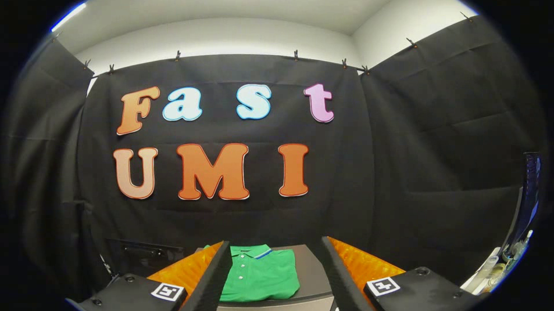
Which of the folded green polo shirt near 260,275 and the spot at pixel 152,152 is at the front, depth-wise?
the folded green polo shirt near 260,275
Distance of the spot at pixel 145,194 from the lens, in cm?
83.4 cm
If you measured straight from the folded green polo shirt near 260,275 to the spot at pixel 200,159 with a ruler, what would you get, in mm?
739 mm
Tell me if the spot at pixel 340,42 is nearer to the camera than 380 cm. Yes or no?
yes
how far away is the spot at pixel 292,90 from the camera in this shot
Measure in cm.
110.6 cm
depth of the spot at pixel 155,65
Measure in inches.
38.4 in
